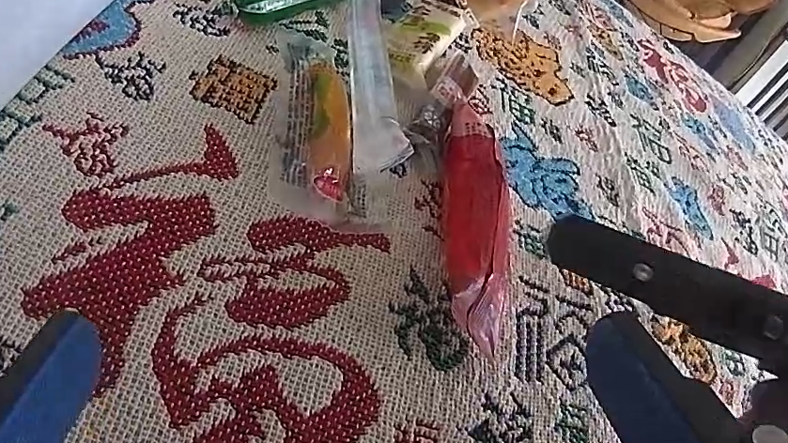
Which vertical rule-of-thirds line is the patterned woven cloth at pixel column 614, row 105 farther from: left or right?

Left.

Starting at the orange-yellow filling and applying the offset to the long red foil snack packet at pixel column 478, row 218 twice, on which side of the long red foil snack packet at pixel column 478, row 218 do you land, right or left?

Right.

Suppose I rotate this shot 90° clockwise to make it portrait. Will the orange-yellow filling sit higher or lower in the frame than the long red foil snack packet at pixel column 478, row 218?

Higher.

